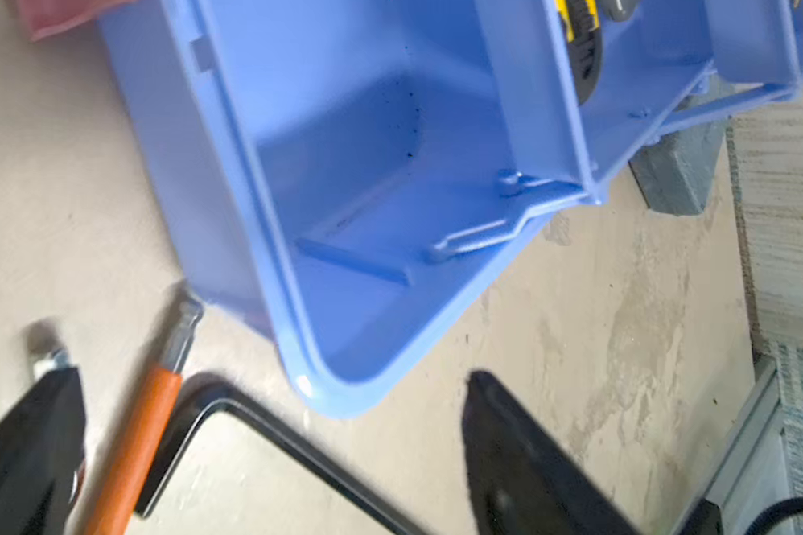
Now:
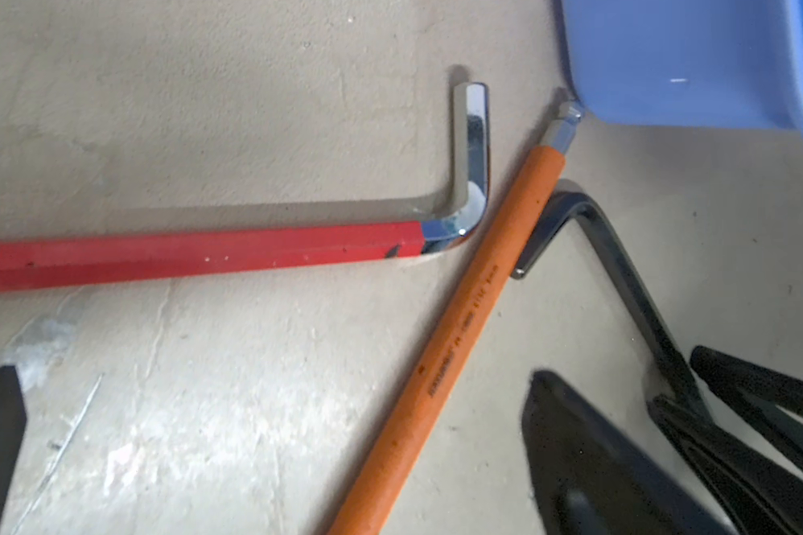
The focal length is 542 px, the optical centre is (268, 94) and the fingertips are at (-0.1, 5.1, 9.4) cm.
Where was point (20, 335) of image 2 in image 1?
out of view
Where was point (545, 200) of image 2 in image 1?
[165, 425]
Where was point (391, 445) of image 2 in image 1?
out of view
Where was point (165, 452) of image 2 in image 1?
out of view
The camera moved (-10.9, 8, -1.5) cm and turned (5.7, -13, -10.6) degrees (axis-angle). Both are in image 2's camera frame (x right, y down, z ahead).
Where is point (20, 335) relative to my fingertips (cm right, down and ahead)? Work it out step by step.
Match in image 1: out of view, so can't triangulate
Depth ≈ 13.0 cm
Right of the camera ≈ -5.9 cm
Down from the camera ≈ 5.4 cm
Offset = (right, down, depth) - fingertips = (-5.9, 5.4, 13.0) - (-0.1, 5.1, 9.4) = (-5.8, 0.3, 3.6) cm
Would the fingertips close on that exact spot? no
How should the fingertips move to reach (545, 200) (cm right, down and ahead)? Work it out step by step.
Match in image 1: (165, 425)
Lens distortion: small
With the camera's turn undone = (165, 425) rotated by (-5.7, 13, 10.6) degrees = (220, 477)
Shift in x = 220 - 545 = -325 px
Pixels from centre = 220 - 268 = -48 px
Depth = (focal length * move right - pixels from centre * move ahead) / shift = (542 * (-10.9) - (-48) * (-1.5)) / (-325) = (-5907.8 - 72) / (-325) = -5979.8 / (-325) = 18.4 cm
Right of the camera ≈ 9.5 cm
Down from the camera ≈ 3.4 cm
Offset = (right, down, depth) - fingertips = (9.5, 3.4, 18.4) - (-0.1, 5.1, 9.4) = (9.6, -1.7, 9.0) cm
Would the fingertips close on that exact spot? no
